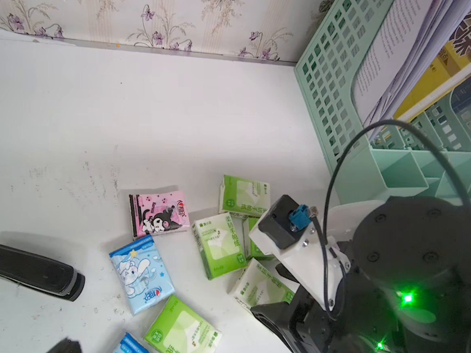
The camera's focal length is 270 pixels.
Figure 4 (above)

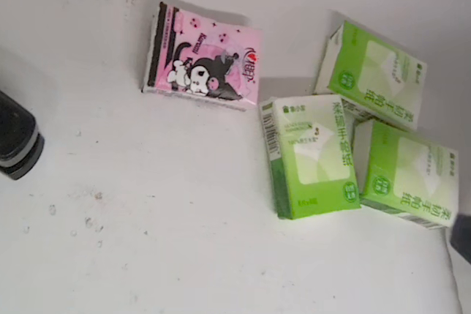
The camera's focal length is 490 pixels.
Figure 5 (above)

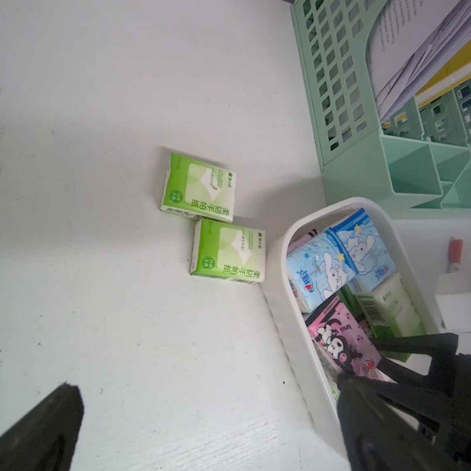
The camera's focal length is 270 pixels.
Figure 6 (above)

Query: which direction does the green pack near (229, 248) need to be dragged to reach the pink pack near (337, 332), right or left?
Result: Right.
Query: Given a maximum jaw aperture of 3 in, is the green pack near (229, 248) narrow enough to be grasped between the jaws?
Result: Yes.
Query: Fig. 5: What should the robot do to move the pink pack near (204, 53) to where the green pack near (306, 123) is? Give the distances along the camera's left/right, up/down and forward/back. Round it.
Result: Right: 3 in / down: 2 in / forward: 0 in.
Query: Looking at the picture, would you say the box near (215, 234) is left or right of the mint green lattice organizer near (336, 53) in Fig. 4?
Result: Left.
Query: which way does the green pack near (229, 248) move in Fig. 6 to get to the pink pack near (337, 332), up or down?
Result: Down.
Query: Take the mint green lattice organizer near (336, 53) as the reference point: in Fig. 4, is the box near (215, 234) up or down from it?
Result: Down.
